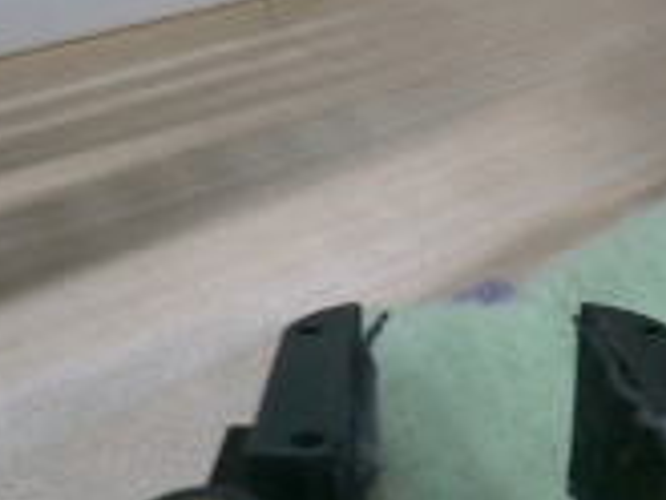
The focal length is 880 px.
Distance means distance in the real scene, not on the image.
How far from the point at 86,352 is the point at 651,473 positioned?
0.273ft

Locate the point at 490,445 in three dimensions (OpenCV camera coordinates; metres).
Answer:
(0.018, 0.023, 0.099)

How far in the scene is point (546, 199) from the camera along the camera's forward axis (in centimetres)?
17.8

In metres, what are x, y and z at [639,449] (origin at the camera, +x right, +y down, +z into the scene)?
(0.028, 0.018, 0.076)

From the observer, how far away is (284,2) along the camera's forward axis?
0.607 ft

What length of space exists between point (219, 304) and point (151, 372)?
0.016m

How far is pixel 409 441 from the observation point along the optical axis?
0.318ft

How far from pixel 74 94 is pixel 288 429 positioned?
98 mm

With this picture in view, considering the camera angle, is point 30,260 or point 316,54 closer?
point 30,260

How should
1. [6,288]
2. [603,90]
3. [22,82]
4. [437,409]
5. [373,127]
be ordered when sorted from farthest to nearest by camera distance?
[603,90], [373,127], [22,82], [6,288], [437,409]

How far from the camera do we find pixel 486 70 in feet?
0.639

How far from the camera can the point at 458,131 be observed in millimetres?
180

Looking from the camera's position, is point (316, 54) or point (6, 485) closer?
point (6, 485)

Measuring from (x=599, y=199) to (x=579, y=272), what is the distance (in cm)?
6.2

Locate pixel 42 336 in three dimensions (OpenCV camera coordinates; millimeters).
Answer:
(-41, 12, 127)

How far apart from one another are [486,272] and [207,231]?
0.051m

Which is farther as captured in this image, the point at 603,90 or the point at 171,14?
the point at 603,90

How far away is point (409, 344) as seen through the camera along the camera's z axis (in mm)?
109

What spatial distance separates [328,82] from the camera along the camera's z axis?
0.176 metres

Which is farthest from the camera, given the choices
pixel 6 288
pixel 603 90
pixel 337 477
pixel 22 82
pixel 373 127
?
pixel 603 90

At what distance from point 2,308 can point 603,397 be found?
0.085 metres

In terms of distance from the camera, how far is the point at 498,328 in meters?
0.115

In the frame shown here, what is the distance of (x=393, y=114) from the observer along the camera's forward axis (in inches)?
6.97
